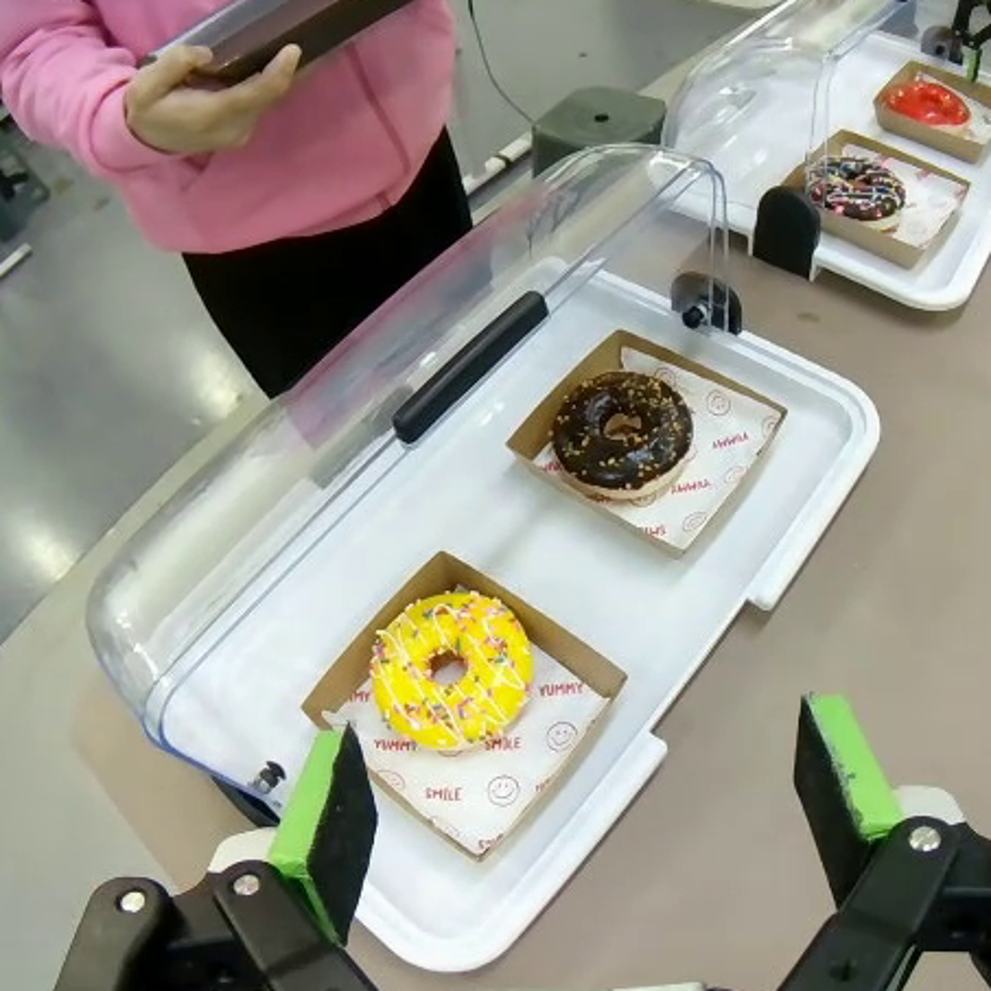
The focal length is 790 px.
If you're looking at the chocolate donut at (620, 432) in the image and want to look at the yellow donut at (469, 628) next, which way do you shift your gaze, left or right?
a. right
b. left
b
If objects in the photo were listed from top to bottom, which of the yellow donut at (469, 628) or the chocolate donut at (620, 432) would come later?
a. the chocolate donut
b. the yellow donut
b
If someone at the camera is told to take the leftmost of the two, which do they pick, the chocolate donut at (620, 432) or the yellow donut at (469, 628)?
a. the chocolate donut
b. the yellow donut
b
